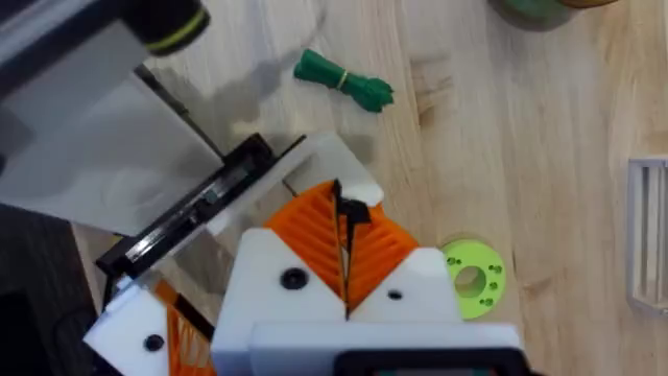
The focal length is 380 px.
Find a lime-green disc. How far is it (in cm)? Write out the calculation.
Position in the image: (474, 260)
Edges: (467, 239), (489, 311)
Span in the image = sqrt((489 - 467)^2 + (311 - 239)^2) = 75 px
Actual span: about 8.8 cm
Depth = focal length * actual span / span in the image = 380 * 8.8 / 75 = 44.6 cm
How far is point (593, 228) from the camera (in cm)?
46.2
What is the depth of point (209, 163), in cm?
18.7
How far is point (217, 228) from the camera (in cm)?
19.4
